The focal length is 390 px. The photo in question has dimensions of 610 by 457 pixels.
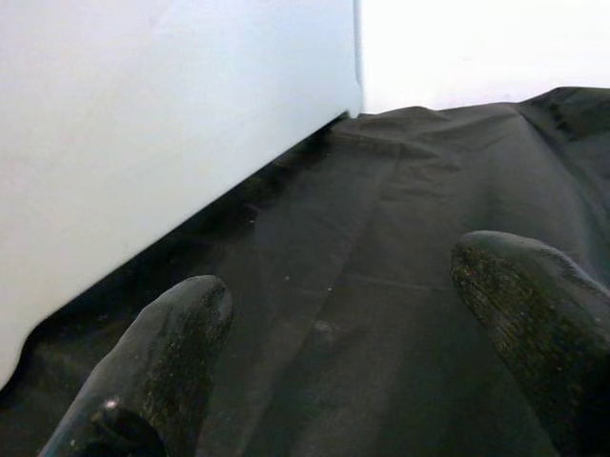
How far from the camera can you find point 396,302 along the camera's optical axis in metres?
0.250

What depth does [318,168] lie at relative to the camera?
0.464m

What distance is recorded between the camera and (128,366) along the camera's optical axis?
0.209 feet

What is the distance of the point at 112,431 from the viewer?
0.057 meters

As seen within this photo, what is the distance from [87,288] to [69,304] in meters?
0.017

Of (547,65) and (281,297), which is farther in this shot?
(547,65)

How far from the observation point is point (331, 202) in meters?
0.382

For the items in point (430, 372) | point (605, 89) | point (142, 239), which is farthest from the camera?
point (605, 89)

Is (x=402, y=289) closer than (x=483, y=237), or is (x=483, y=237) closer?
(x=483, y=237)

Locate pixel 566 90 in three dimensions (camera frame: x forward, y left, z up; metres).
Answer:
(0.460, -0.317, 0.159)

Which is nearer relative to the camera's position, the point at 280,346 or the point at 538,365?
the point at 538,365

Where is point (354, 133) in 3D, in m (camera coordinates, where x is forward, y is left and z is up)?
(0.517, -0.068, 0.120)

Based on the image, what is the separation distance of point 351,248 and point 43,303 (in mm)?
212

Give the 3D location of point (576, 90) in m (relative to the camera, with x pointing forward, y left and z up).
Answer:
(0.455, -0.324, 0.157)

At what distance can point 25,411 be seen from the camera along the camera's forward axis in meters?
0.178

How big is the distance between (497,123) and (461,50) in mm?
103

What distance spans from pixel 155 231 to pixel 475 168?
1.053 ft

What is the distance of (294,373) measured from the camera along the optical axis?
0.197m

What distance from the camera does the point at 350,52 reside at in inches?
19.92

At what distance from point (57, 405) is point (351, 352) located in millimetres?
145

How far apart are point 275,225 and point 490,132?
0.991 ft

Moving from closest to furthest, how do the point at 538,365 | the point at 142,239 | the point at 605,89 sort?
the point at 538,365 < the point at 142,239 < the point at 605,89

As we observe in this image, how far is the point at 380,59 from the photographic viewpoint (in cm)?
53.0
